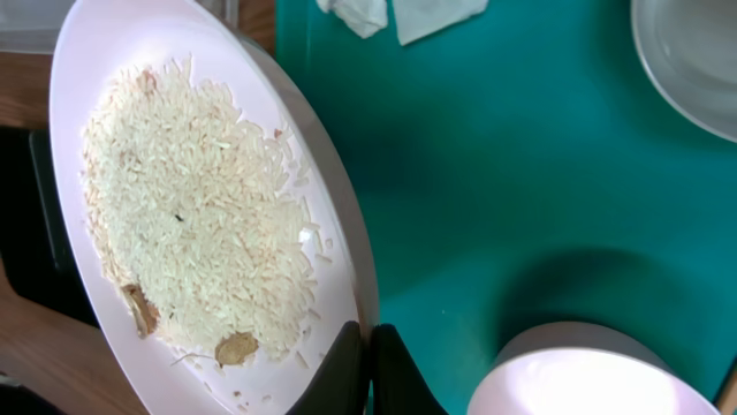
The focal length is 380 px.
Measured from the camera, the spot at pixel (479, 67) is 21cm away.
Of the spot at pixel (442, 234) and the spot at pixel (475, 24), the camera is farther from the spot at pixel (442, 234).
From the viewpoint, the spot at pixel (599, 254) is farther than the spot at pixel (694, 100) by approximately 4cm.
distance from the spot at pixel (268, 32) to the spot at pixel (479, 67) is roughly 14cm
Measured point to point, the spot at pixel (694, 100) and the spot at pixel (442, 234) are 14cm apart.
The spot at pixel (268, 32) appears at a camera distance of 25cm.
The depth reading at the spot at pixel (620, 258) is 20cm.
